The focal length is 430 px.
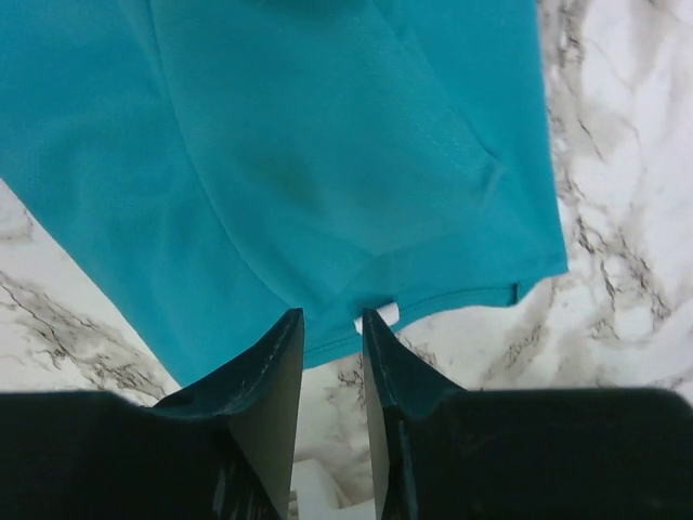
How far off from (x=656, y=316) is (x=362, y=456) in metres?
0.228

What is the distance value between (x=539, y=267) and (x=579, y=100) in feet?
0.292

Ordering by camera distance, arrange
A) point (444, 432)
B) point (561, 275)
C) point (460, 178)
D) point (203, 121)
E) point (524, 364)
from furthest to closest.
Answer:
1. point (524, 364)
2. point (561, 275)
3. point (460, 178)
4. point (203, 121)
5. point (444, 432)

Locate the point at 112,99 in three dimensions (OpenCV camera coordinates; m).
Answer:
(-0.090, -0.062, 0.159)

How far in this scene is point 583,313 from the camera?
0.274 metres

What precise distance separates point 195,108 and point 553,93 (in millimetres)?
157

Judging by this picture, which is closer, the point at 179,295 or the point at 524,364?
the point at 179,295

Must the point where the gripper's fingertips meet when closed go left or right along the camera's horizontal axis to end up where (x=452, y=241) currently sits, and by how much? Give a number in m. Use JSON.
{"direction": "right", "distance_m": 0.059}

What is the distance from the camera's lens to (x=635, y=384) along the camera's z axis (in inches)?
12.82

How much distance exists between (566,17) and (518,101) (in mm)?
37

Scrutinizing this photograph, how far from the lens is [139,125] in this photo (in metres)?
0.166

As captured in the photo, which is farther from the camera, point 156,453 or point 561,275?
point 561,275

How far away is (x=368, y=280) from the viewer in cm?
22.6

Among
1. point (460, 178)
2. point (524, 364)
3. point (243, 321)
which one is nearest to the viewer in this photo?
point (460, 178)

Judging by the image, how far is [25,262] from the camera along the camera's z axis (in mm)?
194

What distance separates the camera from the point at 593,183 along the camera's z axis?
223mm

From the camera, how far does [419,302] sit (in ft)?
0.791

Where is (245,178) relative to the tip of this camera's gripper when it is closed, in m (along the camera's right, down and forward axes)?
(-0.039, -0.056, 0.034)

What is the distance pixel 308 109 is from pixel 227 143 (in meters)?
0.036

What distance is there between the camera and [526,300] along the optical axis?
0.259 metres

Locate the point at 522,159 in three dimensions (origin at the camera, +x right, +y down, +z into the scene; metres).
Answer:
(0.084, -0.050, 0.205)

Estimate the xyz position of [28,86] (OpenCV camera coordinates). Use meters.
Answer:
(-0.115, -0.063, 0.151)

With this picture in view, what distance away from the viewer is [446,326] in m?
0.259

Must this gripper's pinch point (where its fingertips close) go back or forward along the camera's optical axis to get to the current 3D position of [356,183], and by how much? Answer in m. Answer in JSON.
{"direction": "forward", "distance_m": 0.043}

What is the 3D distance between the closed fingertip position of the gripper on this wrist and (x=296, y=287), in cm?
6.9

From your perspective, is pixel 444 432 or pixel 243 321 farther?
pixel 243 321

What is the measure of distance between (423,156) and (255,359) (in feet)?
0.419
